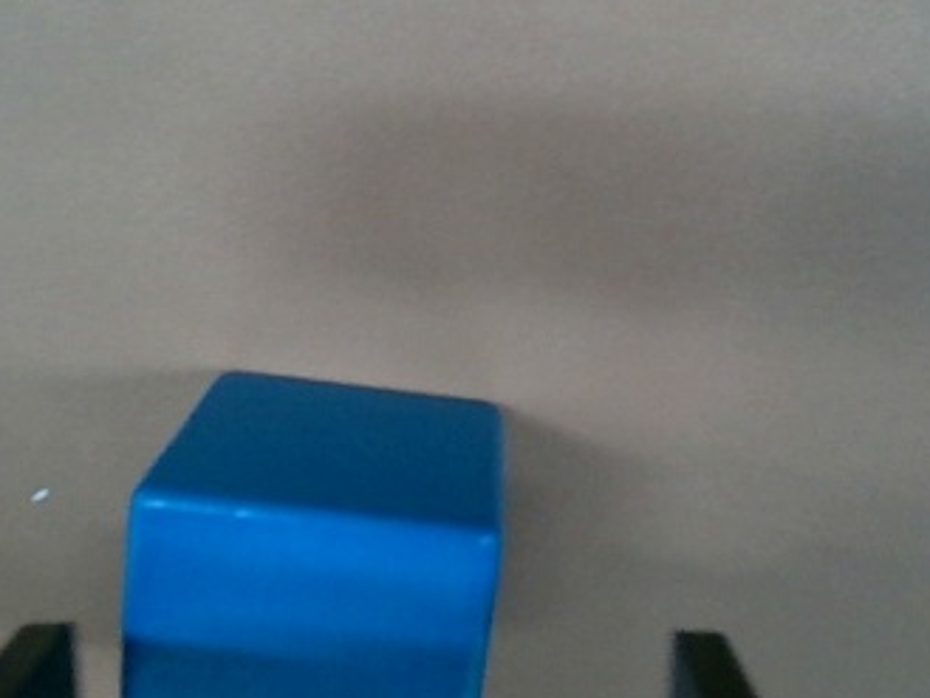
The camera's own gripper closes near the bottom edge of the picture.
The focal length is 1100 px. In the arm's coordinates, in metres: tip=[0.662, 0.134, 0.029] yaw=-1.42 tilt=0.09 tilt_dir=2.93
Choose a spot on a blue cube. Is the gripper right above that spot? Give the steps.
Blue cube: at (306, 603)
Where the gripper would land: (384, 665)
Error right in the picture ~ -0.008 m
Error up in the picture ~ 0.021 m
Picture right, in the arm's axes = (cos(yaw), sin(yaw)) = (cos(-1.42), sin(-1.42)) = (0.150, -0.989)
Picture up, in the arm's axes = (-sin(yaw), cos(yaw)) = (0.989, 0.150)
Move = error right * picture right + error up * picture up = -0.008 * (0.150, -0.989) + 0.021 * (0.989, 0.150) = (0.020, 0.011) m
Goal = tip + move = (0.662, 0.134) + (0.020, 0.011) = (0.682, 0.145) m
Length of the move = sqrt(0.020**2 + 0.011**2) = 0.023 m
Lined up (within 0.02 m)? 0.023 >= 0.02, so no
